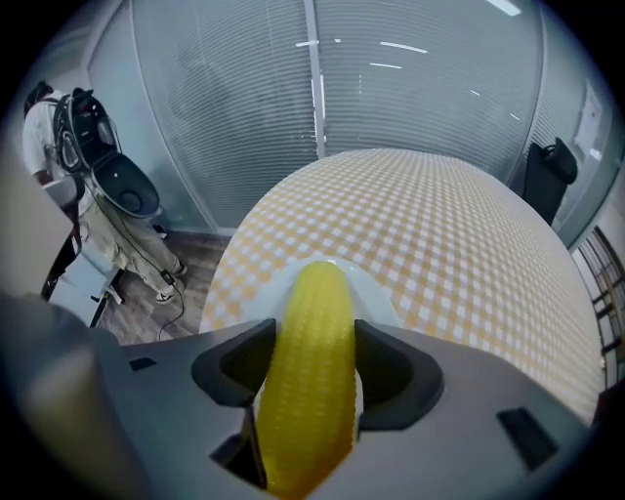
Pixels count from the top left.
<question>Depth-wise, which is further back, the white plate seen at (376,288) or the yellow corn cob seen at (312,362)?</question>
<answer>The white plate</answer>
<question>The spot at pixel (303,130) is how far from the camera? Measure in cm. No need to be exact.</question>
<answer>57 centimeters</answer>
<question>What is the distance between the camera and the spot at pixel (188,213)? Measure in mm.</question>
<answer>1173 millimeters</answer>
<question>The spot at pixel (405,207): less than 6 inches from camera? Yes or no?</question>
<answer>No</answer>
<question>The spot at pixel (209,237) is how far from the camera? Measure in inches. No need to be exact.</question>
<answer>57 inches</answer>
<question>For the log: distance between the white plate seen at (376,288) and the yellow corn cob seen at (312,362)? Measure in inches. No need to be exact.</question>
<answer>3 inches</answer>
